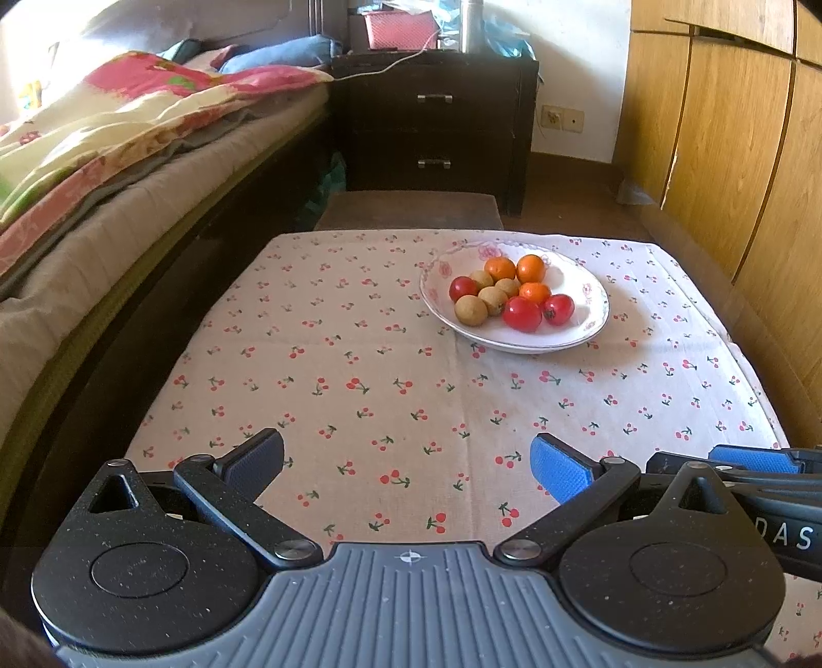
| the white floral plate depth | 386 millimetres |
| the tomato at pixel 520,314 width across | 35 millimetres |
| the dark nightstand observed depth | 890 millimetres |
